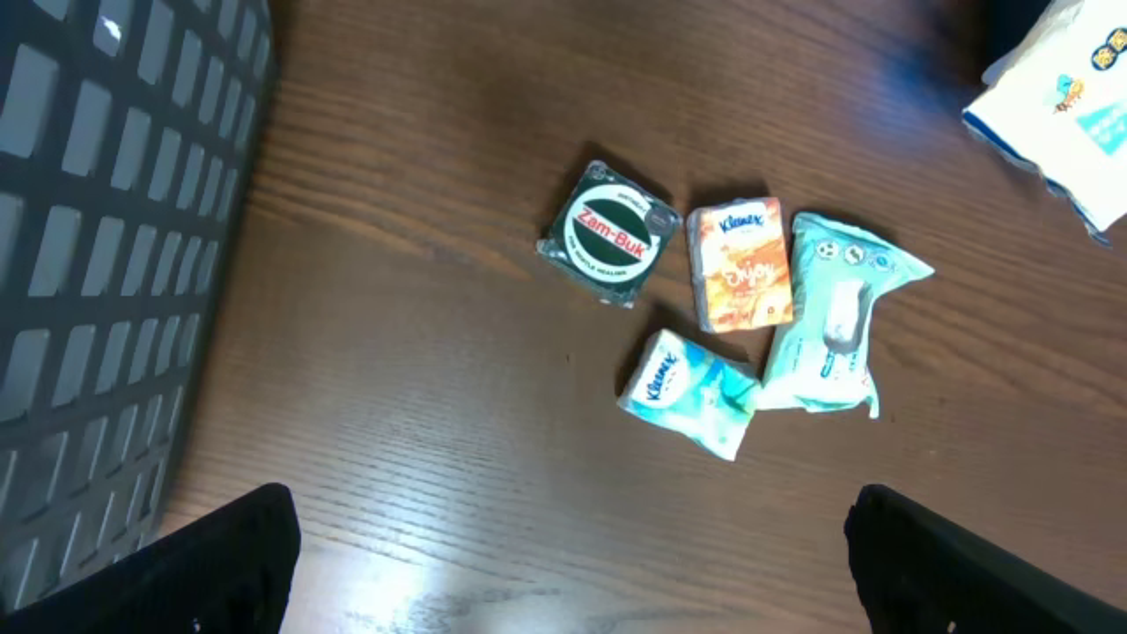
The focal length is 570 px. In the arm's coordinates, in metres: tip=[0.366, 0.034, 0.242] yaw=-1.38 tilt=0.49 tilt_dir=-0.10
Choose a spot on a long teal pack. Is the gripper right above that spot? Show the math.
Long teal pack: pixel (851, 265)
Spot straight below the gripper: (501, 381)
Error right in the image ~ 0.202 m
Error up in the image ~ 0.070 m
Image right, in the arm's axes = (cos(yaw), sin(yaw)) = (cos(-1.38), sin(-1.38)) = (0.190, -0.982)
Image up, in the arm's axes = (-sin(yaw), cos(yaw)) = (0.982, 0.190)
Move = error right * image right + error up * image up = 0.202 * (0.190, -0.982) + 0.070 * (0.982, 0.190) = (0.107, -0.185) m
Target = tip + move = (0.366, 0.034) + (0.107, -0.185) = (0.473, -0.151) m
Length of the move = sqrt(0.107**2 + (-0.185)**2) = 0.214 m
Lined up (within 0.02 m)? 0.214 >= 0.02, so no
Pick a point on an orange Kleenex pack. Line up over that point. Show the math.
Orange Kleenex pack: pixel (736, 243)
Spot straight below the gripper: (501, 381)
Error right in the image ~ 0.132 m
Error up in the image ~ 0.081 m
Image right, in the arm's axes = (cos(yaw), sin(yaw)) = (cos(-1.38), sin(-1.38)) = (0.190, -0.982)
Image up, in the arm's axes = (-sin(yaw), cos(yaw)) = (0.982, 0.190)
Move = error right * image right + error up * image up = 0.132 * (0.190, -0.982) + 0.081 * (0.982, 0.190) = (0.105, -0.114) m
Target = tip + move = (0.366, 0.034) + (0.105, -0.114) = (0.471, -0.080) m
Length of the move = sqrt(0.105**2 + (-0.114)**2) = 0.155 m
Lined up before the move (within 0.02 m)? 0.155 >= 0.02, so no
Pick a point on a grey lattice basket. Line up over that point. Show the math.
Grey lattice basket: pixel (134, 76)
Spot straight below the gripper: (501, 381)
Error right in the image ~ -0.120 m
Error up in the image ~ 0.110 m
Image right, in the arm's axes = (cos(yaw), sin(yaw)) = (cos(-1.38), sin(-1.38)) = (0.190, -0.982)
Image up, in the arm's axes = (-sin(yaw), cos(yaw)) = (0.982, 0.190)
Move = error right * image right + error up * image up = -0.120 * (0.190, -0.982) + 0.110 * (0.982, 0.190) = (0.085, 0.139) m
Target = tip + move = (0.366, 0.034) + (0.085, 0.139) = (0.451, 0.173) m
Length of the move = sqrt(0.085**2 + 0.139**2) = 0.163 m
Lined up before the move (within 0.02 m)? 0.163 >= 0.02, so no
